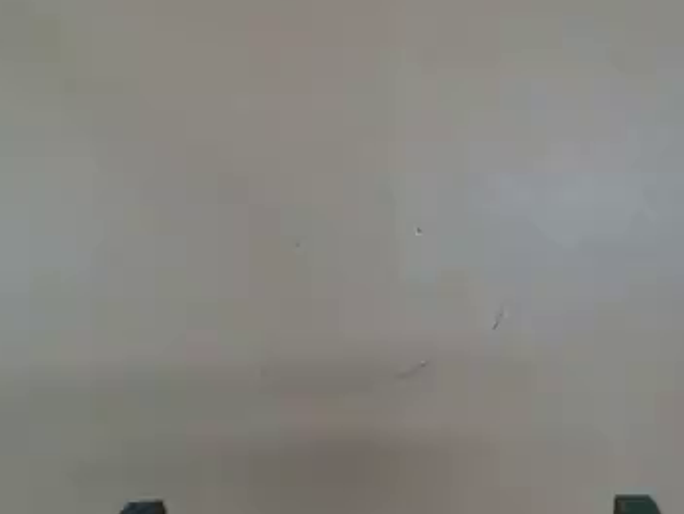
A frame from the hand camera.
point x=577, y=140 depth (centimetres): 60.8
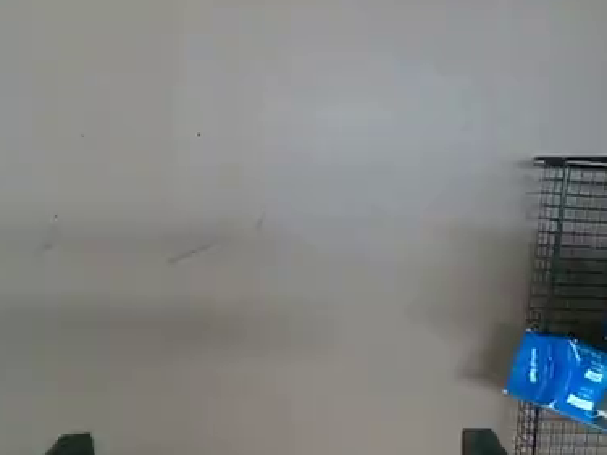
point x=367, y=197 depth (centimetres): 59.8
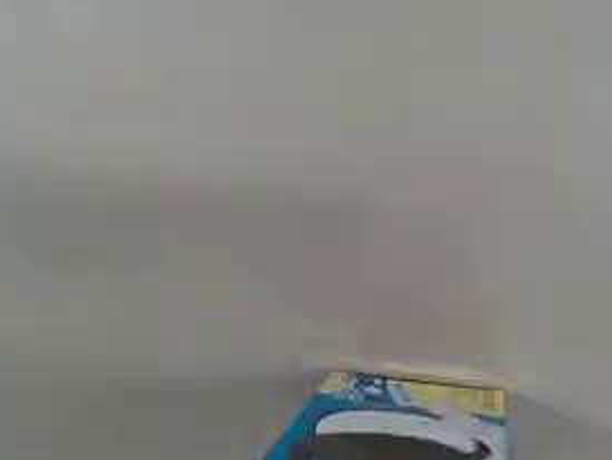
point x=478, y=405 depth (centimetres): 27.4
